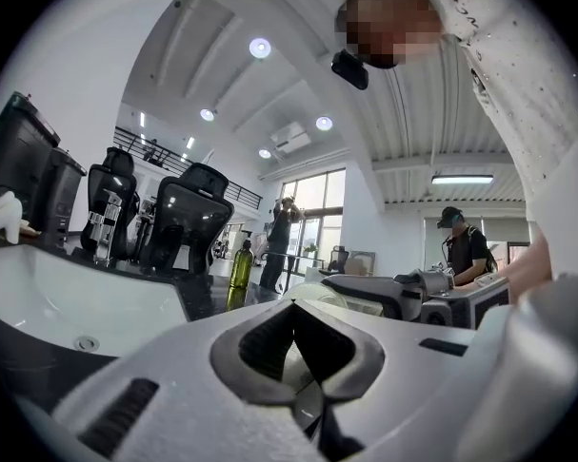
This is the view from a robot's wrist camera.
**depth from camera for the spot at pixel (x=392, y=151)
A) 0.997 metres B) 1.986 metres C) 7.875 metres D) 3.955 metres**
B)

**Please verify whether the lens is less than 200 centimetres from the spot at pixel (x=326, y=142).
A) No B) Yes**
A)

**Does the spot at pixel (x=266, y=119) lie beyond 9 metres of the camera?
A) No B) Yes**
A)

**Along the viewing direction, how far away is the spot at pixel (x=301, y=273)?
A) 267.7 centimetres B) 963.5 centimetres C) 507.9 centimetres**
C)

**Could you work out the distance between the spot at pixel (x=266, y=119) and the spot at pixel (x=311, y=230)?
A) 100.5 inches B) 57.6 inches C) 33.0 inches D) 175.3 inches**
D)

